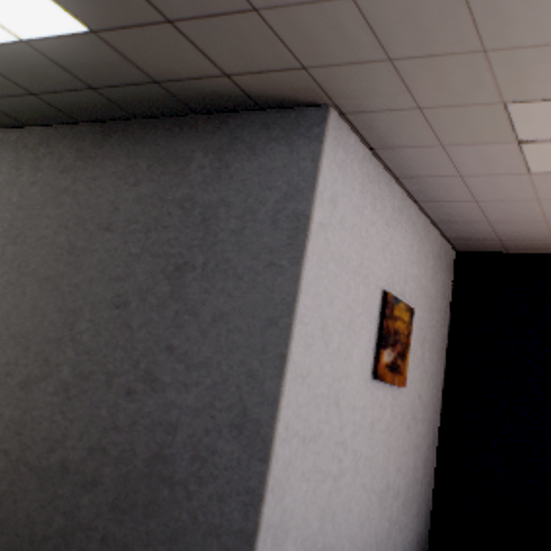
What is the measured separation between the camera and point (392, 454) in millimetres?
4802

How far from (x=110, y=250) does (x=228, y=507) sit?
1817 millimetres

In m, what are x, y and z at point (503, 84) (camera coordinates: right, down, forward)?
(1.21, -1.02, 3.10)

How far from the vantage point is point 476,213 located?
5028 mm

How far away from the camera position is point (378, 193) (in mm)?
4415

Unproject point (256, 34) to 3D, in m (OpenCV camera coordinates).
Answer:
(-0.08, -1.23, 3.18)

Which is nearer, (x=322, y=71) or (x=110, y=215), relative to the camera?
(x=322, y=71)

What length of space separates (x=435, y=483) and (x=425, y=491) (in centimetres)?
25

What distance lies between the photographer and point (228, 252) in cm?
382

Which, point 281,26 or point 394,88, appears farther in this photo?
point 394,88

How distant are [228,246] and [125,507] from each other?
151cm

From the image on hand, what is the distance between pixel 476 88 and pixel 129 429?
271 cm

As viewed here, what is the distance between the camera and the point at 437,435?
5.80 m

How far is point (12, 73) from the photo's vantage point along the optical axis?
4.21 m

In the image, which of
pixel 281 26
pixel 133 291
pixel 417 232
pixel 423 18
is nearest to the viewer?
pixel 423 18

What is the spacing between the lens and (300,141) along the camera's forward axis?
377cm

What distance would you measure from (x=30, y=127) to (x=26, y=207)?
0.67m

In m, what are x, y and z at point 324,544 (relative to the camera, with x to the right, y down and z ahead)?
(0.33, 1.60, 3.86)

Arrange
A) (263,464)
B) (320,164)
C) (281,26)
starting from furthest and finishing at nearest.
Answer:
(320,164) → (263,464) → (281,26)

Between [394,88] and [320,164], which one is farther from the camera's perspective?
[320,164]

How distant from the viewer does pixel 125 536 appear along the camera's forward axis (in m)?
3.64

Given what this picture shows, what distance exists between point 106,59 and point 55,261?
143cm

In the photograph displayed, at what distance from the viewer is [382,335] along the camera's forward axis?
14.6 feet
